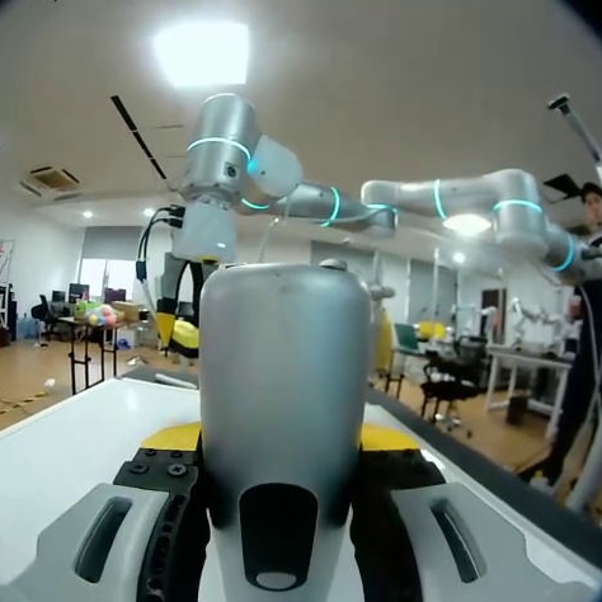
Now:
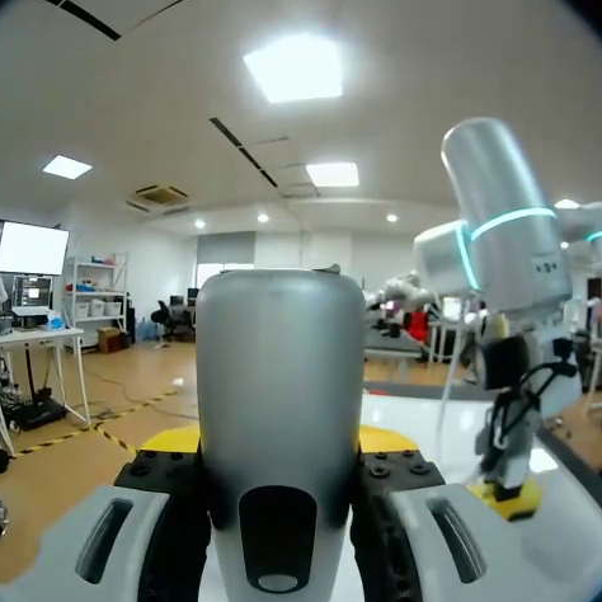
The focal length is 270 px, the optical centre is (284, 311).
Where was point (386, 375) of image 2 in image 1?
hidden
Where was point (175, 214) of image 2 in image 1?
[66, 201]
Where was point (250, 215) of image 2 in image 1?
[137, 208]
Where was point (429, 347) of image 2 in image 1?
hidden
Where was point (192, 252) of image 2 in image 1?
[78, 244]
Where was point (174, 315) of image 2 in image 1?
[54, 312]
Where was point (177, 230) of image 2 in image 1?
[65, 219]
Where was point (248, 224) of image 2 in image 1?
[134, 218]
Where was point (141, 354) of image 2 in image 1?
[21, 353]
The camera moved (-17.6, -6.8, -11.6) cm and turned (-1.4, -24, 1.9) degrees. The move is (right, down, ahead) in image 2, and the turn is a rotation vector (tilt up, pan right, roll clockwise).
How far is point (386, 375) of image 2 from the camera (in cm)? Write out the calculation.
In image 1: hidden, so can't triangulate
Depth by eye ≈ 331.1 cm
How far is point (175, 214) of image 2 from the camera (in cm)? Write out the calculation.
In image 1: (66, 201)
Lens distortion: too large to triangulate
Depth by eye ≈ 450.3 cm
